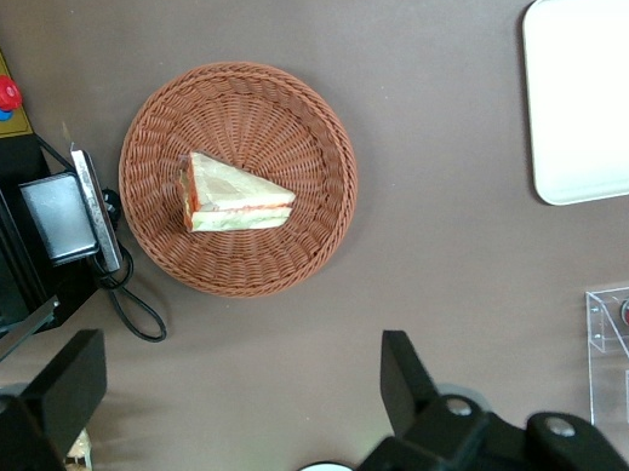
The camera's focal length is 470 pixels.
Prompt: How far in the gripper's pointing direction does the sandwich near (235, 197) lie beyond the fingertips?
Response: 37.1 cm

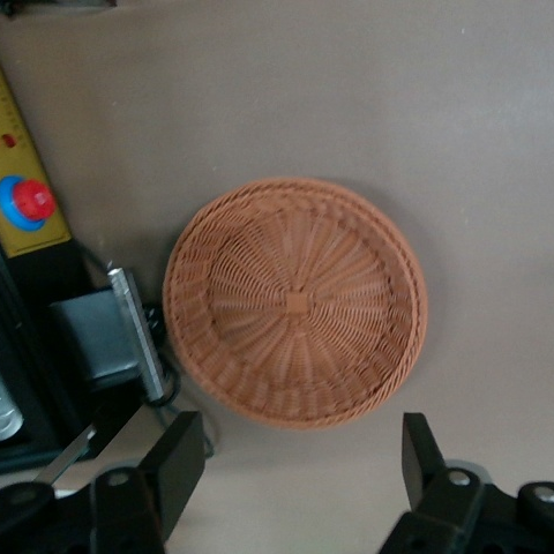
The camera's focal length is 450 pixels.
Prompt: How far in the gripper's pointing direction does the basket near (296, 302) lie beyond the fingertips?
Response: 36.3 cm

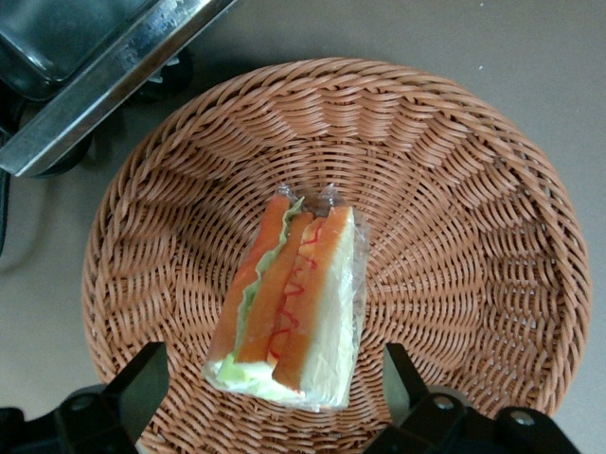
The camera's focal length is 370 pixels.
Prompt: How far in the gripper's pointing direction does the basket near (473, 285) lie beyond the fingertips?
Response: 8.5 cm

